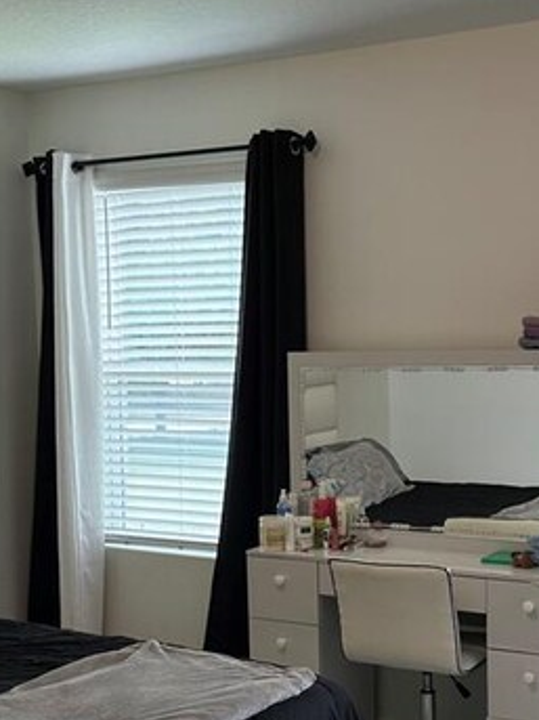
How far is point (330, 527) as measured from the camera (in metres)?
4.77

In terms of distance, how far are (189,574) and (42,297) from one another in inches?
54.4

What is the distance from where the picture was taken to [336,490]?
16.2ft

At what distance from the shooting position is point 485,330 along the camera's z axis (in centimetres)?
475

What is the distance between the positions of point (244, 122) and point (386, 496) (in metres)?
1.62

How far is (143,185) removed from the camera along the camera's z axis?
219 inches

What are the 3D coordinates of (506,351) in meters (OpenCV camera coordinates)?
(0.84, -0.03, 4.56)

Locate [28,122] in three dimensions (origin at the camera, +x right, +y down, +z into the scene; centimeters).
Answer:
(-107, -103, 588)

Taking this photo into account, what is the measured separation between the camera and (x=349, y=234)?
507 centimetres

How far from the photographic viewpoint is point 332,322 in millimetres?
5119

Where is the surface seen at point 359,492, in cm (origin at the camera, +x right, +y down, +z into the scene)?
(35, 51, 492)

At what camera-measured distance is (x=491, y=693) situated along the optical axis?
4125 millimetres

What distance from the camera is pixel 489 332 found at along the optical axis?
474cm

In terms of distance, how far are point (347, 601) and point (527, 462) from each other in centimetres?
83

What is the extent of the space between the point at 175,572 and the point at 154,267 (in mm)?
1308

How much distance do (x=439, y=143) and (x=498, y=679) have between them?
1977mm

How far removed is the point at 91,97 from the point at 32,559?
2.02 m

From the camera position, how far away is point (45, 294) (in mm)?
5649
